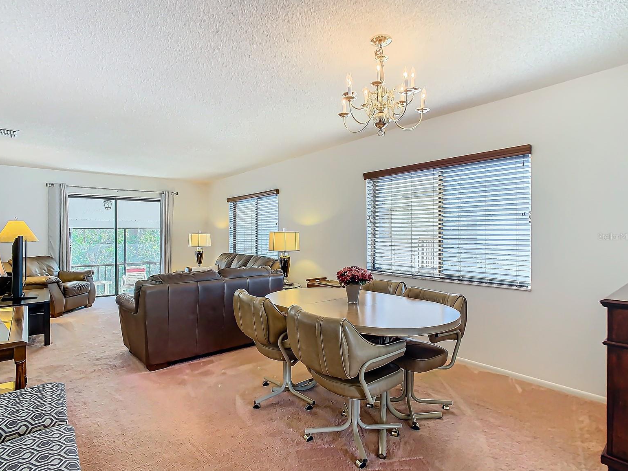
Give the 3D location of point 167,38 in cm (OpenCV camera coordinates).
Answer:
(-92, -124, 219)

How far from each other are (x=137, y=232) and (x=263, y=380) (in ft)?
18.9

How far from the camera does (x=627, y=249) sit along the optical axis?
2579mm

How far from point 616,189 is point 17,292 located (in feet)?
19.2

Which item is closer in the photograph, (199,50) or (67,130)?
(199,50)

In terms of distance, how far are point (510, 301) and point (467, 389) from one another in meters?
0.89

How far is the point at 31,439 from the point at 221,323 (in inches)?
89.9

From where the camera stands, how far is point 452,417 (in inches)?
95.8

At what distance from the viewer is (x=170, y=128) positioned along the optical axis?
4.09m

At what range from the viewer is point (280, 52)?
2.38 meters

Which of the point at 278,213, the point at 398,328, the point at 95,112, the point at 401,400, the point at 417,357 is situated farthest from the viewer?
the point at 278,213

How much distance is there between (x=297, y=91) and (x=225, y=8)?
3.93 ft

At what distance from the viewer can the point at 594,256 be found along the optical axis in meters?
2.72

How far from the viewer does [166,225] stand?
7654 mm

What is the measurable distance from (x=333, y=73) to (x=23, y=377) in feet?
9.51

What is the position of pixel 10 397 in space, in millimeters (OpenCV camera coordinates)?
(-1498, 799, 1699)

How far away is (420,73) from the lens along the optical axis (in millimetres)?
2708

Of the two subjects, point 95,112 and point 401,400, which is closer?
point 401,400

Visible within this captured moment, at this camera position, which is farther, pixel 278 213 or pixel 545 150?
pixel 278 213

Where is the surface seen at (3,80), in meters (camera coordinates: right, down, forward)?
(-2.48, -1.23, 2.75)

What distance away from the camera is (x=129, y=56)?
2401 mm

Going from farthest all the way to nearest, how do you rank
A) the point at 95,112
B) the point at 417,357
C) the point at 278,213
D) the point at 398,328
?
the point at 278,213 > the point at 95,112 > the point at 417,357 > the point at 398,328

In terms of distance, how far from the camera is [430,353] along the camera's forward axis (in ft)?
7.64
